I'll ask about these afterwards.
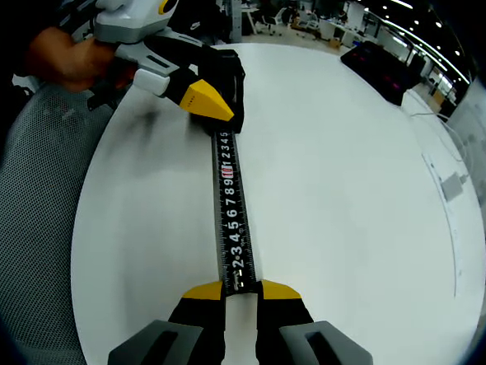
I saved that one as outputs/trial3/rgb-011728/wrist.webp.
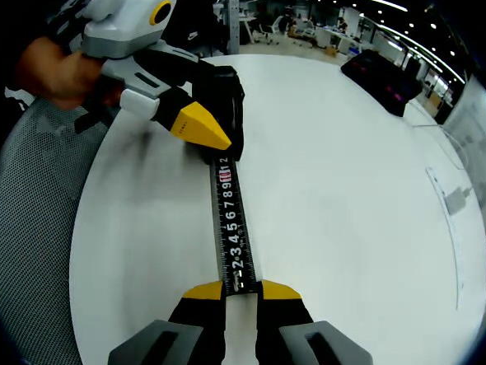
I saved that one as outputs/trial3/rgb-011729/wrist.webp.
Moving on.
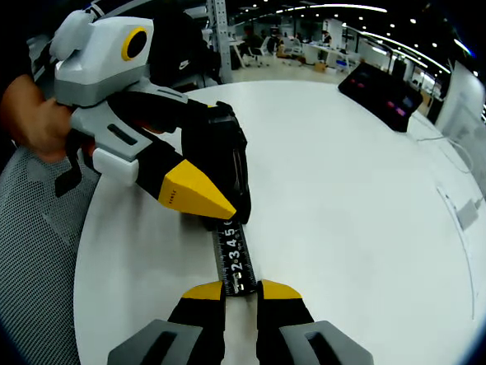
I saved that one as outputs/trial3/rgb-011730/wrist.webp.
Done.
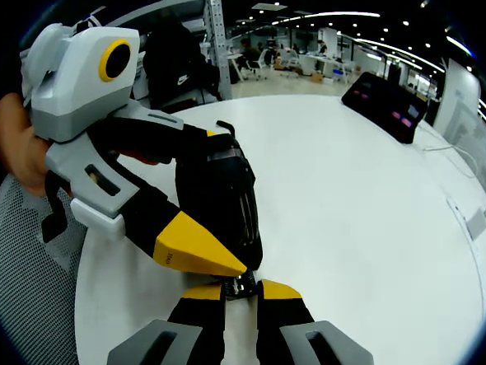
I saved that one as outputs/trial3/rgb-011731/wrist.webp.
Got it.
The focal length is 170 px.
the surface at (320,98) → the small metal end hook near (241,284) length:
52.7 cm
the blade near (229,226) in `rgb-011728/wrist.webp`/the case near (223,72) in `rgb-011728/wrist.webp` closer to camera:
The blade
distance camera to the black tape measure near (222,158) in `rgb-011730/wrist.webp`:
12.5 cm
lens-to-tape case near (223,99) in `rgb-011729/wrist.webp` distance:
15.5 cm
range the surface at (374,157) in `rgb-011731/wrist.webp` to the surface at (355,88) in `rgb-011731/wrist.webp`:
28.7 cm
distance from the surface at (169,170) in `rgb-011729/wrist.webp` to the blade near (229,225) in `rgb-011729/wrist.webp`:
10.7 cm
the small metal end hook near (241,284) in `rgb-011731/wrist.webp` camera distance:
11.0 cm
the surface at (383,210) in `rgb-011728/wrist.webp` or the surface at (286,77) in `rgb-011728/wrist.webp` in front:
The surface at (383,210) in `rgb-011728/wrist.webp`
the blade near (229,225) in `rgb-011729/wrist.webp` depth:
11.6 cm
